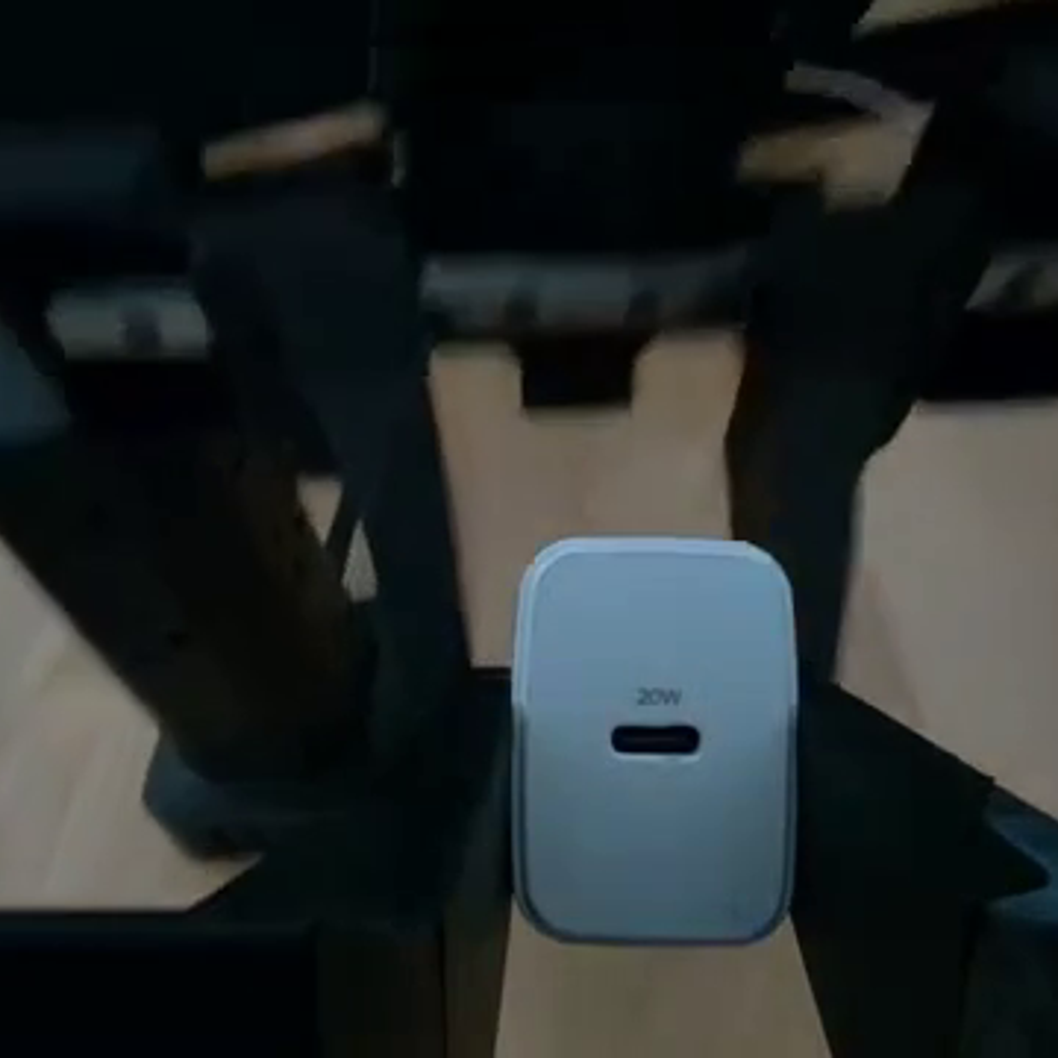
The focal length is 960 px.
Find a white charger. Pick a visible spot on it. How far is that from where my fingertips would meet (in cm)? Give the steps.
Where the fingertips would meet: pixel (630, 704), depth ≈ 11.0 cm
White charger: pixel (656, 621), depth ≈ 9.3 cm
Forward = object depth - fingertip depth = 9.3 - 11.0 = -1.7 cm
Right of the fingertips ≈ 0.1 cm
Down from the fingertips ≈ -1.1 cm
Total distance = √(forward² + right² + down²) = √((-1.7)² + 0.1² + (-1.1)²) = 2.0 cm
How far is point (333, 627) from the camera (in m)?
0.25
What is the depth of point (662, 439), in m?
0.37
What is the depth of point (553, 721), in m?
0.09
